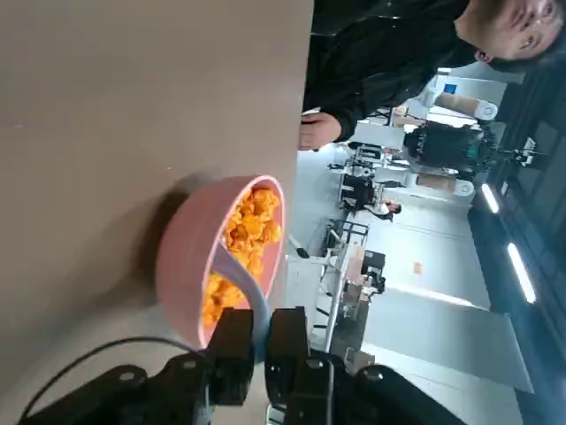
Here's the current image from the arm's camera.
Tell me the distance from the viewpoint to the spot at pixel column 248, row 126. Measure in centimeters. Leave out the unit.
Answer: 33.3
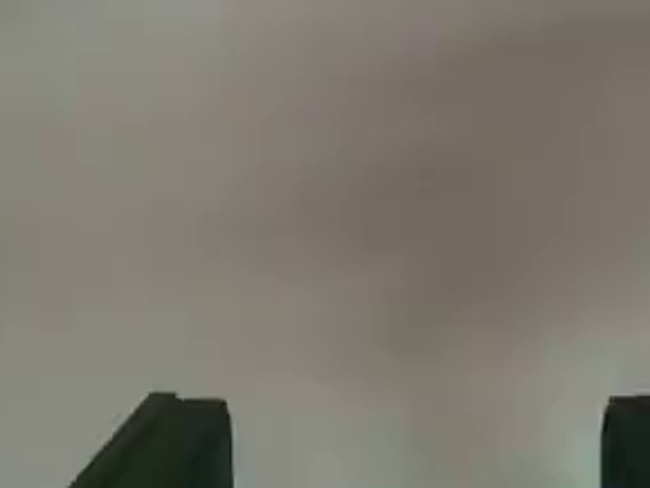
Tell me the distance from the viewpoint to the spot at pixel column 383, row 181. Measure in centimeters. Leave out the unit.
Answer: 54.8
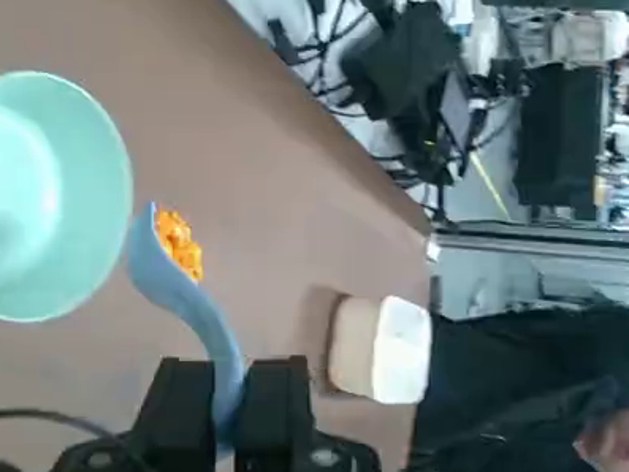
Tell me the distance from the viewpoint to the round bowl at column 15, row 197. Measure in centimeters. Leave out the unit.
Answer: 32.0
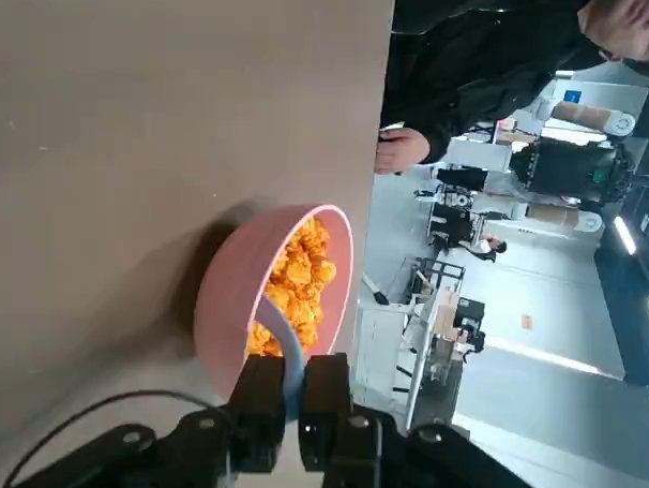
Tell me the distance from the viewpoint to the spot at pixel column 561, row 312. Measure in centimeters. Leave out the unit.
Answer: 667.6
